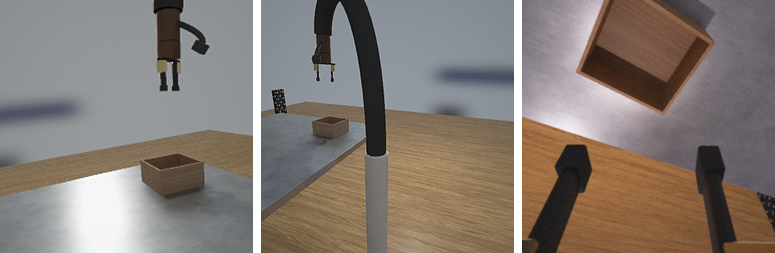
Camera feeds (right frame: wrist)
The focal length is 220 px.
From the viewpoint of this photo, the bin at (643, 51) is 13.2 in away.
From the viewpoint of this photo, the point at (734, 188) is 76.8 in away.
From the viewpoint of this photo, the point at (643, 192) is 78.4 in away.
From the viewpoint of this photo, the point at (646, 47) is 13.0 in away.
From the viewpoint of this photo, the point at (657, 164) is 70.4 in away.
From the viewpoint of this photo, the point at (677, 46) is 12.9 in away.
